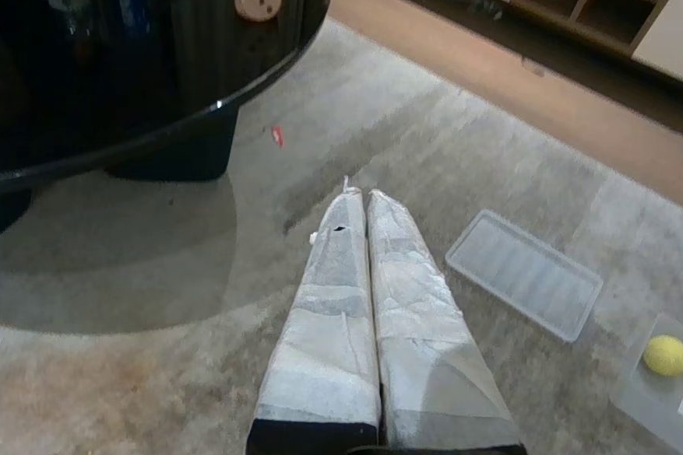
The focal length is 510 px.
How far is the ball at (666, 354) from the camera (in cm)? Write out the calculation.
Real size ~ 6.9 cm
Edges: (659, 374), (674, 336)
Size in pixels = sqrt((674 - 659)**2 + (374 - 336)**2) = 41 px
Depth = focal length * real size / size in pixels = 510 * 6.9 / 41 = 85.8 cm
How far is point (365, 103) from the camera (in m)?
1.260
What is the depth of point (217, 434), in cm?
71.4
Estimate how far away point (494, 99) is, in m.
1.355
